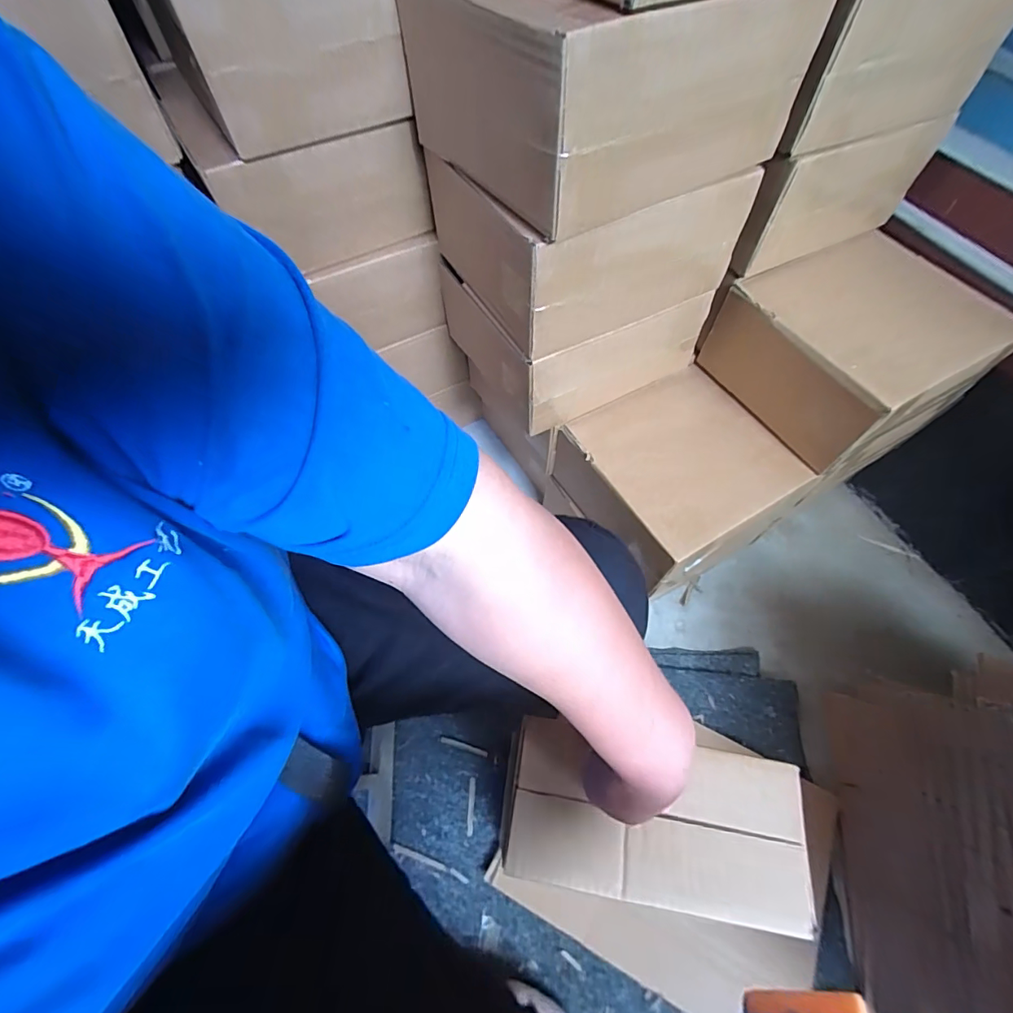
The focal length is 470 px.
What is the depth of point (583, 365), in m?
0.539
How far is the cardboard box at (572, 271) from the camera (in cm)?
50.8
